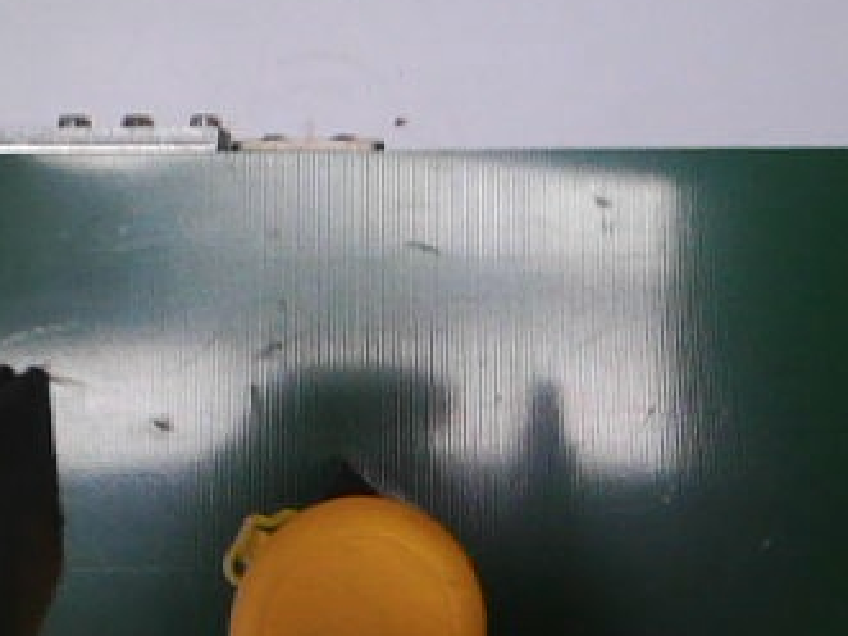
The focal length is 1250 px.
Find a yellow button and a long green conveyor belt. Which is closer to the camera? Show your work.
Yellow button: at (359, 616), depth ≈ 17.6 cm
Long green conveyor belt: at (631, 368), depth ≈ 26.6 cm
Compare the depths: 17.6 < 26.6
Closer: yellow button
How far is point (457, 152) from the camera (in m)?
0.271
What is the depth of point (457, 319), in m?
0.266
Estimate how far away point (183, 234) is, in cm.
26.4
